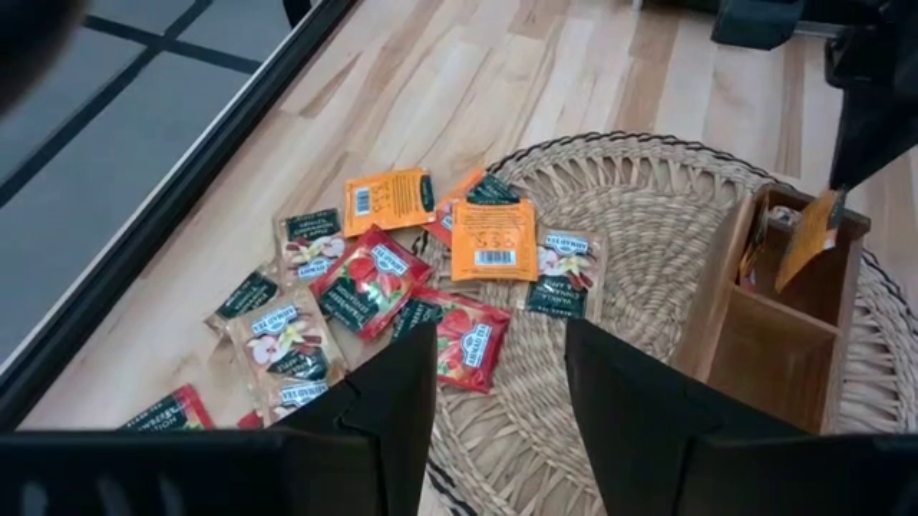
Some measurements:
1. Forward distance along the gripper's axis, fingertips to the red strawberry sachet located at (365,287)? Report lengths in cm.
22.8
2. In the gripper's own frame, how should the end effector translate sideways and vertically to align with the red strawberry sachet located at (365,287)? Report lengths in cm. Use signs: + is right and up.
(-8.4, -8.2)
